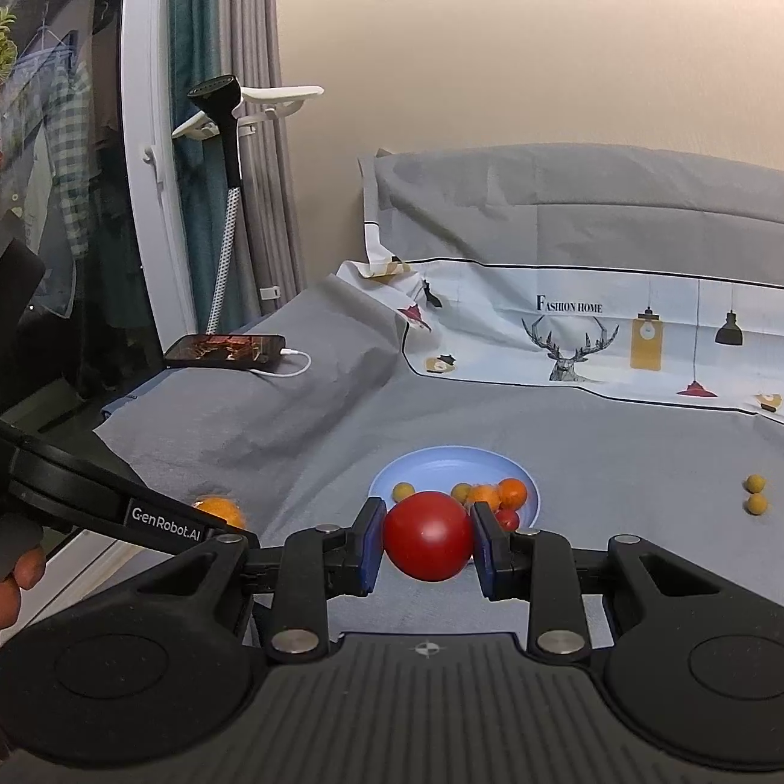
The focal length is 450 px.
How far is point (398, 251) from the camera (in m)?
0.894
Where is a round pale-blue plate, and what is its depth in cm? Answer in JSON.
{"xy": [434, 467], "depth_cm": 58.1}
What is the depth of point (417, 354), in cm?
86.2
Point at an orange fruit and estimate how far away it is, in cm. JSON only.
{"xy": [511, 488], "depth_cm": 50.8}
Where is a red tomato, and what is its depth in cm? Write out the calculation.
Position in the image: (427, 532)
Edge pixels: (389, 557), (467, 518)
Apparent size = √((467 - 389)² + (557 - 518)²) = 87 px
Actual size ≈ 2.5 cm
Distance = focal length × actual size / apparent size = 450 × 2.5 / 87 = 12.9 cm
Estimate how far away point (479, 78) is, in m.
0.835
